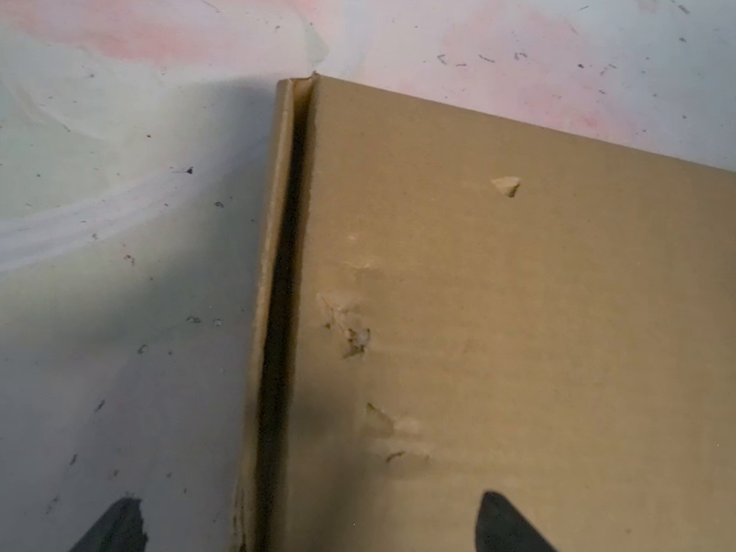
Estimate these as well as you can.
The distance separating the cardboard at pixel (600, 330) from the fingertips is 0.128 m.
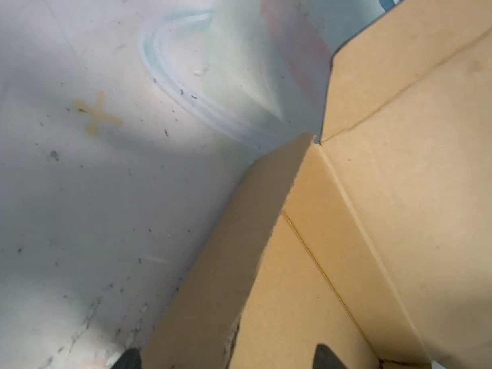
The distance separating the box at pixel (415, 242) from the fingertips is 0.173 m.
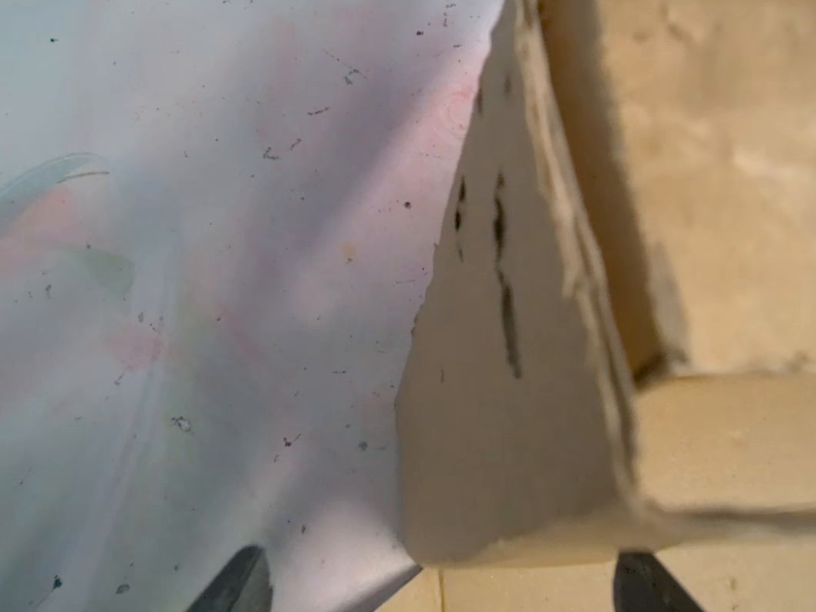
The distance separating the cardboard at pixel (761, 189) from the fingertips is 0.079 m.
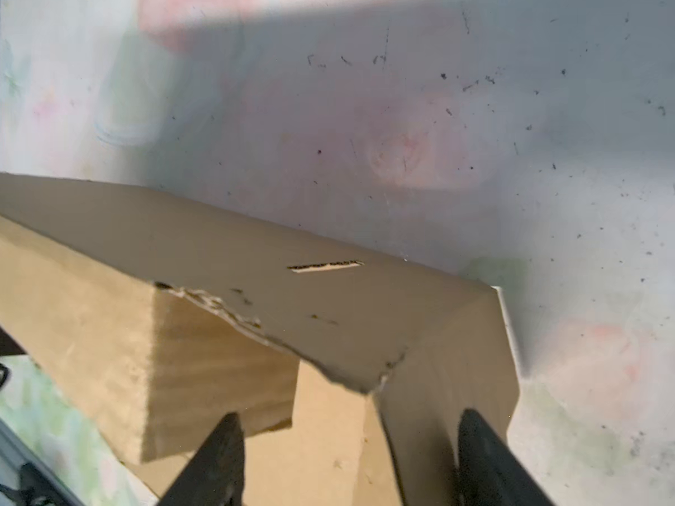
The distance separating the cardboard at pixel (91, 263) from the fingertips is 0.093 m.
